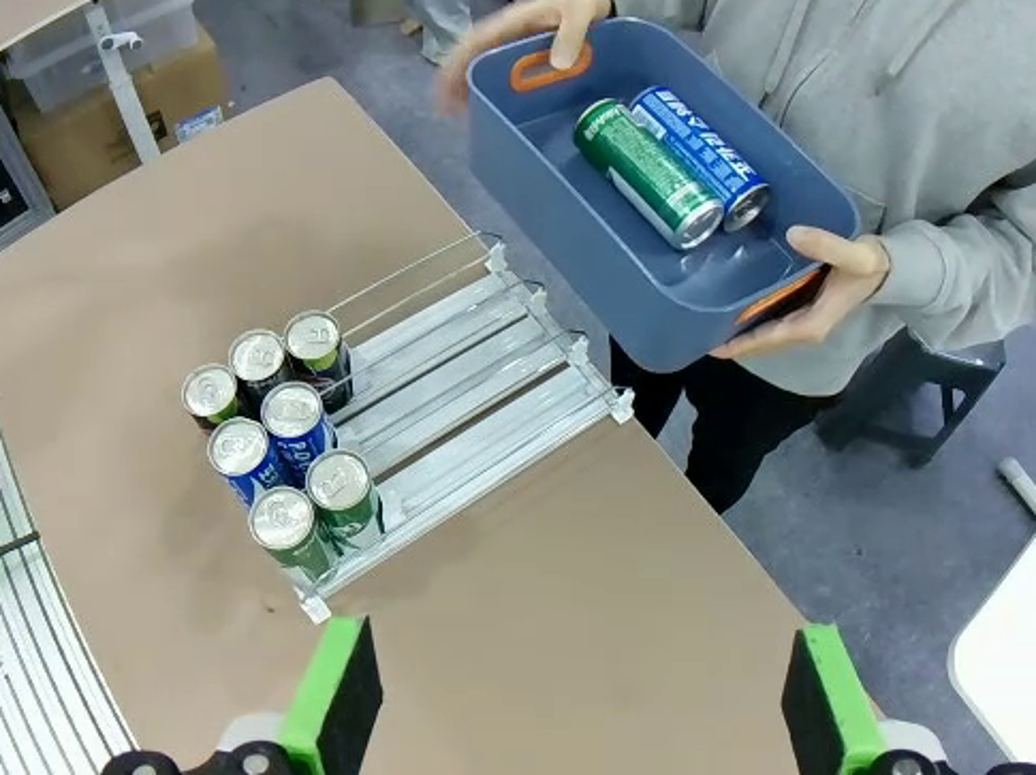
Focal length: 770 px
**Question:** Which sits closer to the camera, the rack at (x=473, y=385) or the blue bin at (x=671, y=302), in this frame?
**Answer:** The blue bin.

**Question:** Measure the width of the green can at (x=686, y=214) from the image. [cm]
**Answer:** Around 5.1 cm.

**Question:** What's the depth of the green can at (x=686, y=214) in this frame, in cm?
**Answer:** Around 57.1 cm.

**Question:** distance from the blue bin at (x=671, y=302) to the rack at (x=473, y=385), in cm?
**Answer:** Around 33.5 cm.

